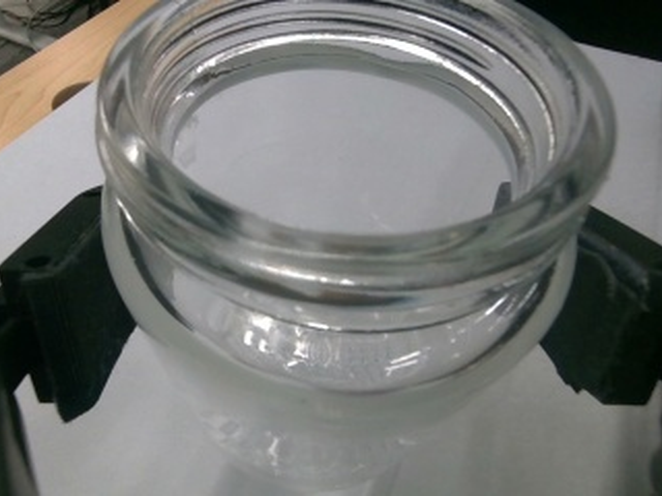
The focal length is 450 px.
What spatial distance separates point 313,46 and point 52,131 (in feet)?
0.79

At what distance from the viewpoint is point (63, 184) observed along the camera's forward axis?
10.40 inches

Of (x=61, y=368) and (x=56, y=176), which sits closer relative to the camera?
(x=61, y=368)

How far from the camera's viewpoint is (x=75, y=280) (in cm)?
7.2

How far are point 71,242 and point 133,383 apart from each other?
0.15 m

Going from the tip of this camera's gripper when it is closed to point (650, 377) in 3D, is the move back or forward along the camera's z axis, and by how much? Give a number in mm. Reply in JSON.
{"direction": "back", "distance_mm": 28}

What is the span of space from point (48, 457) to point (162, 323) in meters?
0.16

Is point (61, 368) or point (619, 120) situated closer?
point (61, 368)

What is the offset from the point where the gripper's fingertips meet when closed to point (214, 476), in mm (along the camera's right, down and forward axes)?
(-44, 99, 73)

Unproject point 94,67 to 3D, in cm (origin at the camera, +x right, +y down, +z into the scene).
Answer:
(-20.9, -16.0, 37.8)

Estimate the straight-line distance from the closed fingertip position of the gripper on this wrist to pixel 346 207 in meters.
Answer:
0.07

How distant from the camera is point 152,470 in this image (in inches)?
7.08

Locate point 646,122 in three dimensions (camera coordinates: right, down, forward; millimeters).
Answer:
(235, -94, 355)

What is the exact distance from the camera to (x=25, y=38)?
1.32 meters

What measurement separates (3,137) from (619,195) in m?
0.43

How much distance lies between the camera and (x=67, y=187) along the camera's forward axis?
10.38 inches

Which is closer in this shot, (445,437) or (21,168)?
(445,437)

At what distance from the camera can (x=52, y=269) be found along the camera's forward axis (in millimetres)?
68

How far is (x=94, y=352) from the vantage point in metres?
0.08

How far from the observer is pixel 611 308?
0.256ft

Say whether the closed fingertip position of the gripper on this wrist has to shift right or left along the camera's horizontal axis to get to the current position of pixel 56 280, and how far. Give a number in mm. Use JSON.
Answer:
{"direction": "left", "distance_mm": 39}

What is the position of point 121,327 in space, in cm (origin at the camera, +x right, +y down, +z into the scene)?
(-4.3, 1.6, 8.8)

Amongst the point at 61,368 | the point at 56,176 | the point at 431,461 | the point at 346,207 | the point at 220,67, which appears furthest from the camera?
the point at 56,176

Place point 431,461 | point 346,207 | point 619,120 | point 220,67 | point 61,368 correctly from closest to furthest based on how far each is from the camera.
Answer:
1. point 61,368
2. point 220,67
3. point 346,207
4. point 431,461
5. point 619,120

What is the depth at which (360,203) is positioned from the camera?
173 millimetres

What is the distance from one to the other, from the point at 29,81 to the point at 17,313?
1.257 ft
